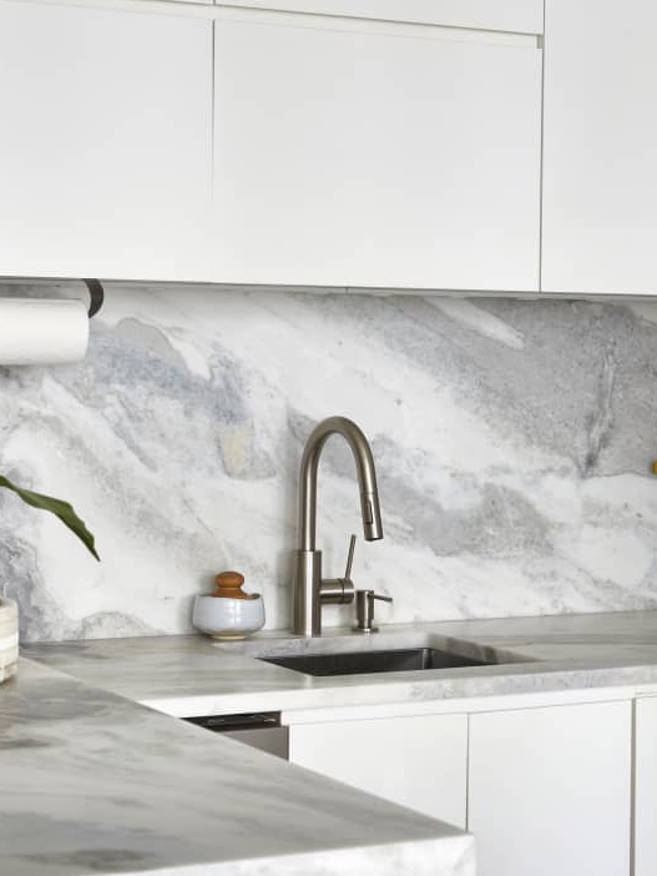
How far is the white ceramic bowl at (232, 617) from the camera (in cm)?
283.0
